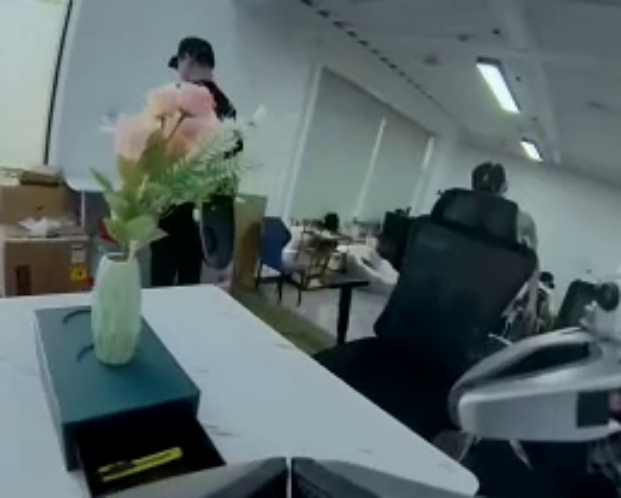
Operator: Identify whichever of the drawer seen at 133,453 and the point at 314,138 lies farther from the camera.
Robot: The point at 314,138
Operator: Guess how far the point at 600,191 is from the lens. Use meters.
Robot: 4.32 meters
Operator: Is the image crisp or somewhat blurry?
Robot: Somewhat blurry
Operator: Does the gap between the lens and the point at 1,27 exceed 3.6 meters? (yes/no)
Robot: No
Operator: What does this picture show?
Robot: A tilted view of an office-like room with a vase of pink flowers on a dark teal box with an open drawer, on a white table, with office chairs and two people in the background.
